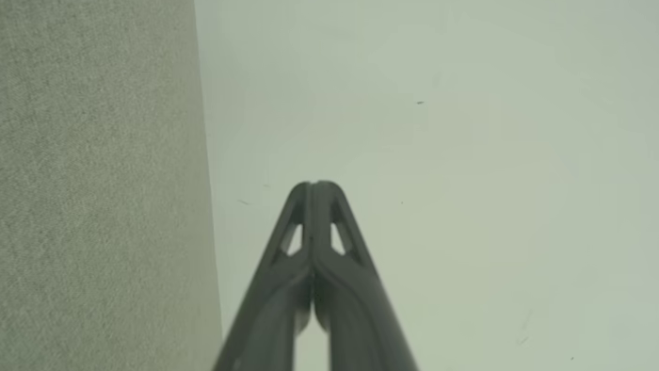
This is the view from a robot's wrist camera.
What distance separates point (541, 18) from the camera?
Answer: Approximately 51.9 centimeters
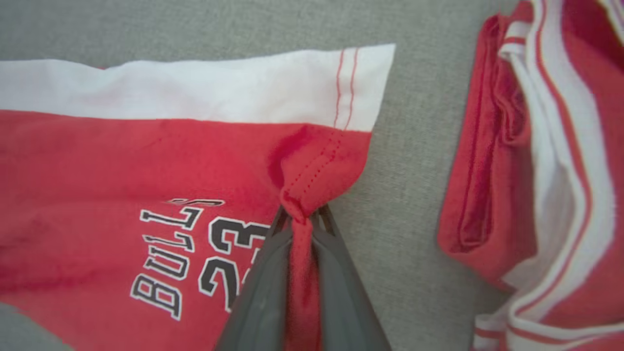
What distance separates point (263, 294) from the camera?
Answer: Approximately 5.8 centimeters
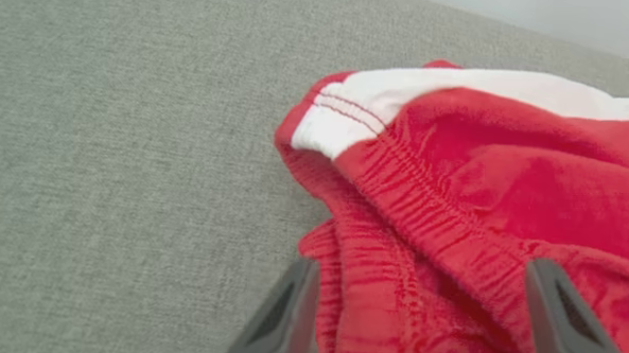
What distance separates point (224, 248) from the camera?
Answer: Approximately 15.5 centimeters
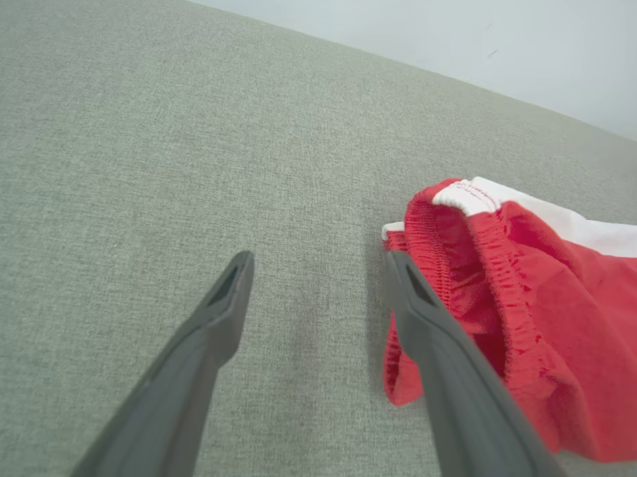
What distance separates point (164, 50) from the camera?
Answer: Approximately 23.7 centimeters
